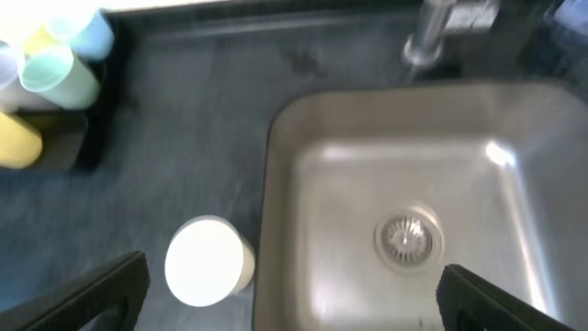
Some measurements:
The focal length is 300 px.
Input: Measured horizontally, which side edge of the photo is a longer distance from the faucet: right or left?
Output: left
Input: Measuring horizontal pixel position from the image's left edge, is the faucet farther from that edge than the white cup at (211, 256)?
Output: yes
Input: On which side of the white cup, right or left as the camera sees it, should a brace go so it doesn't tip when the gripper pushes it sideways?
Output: left
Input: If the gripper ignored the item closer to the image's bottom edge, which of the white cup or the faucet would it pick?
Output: the faucet
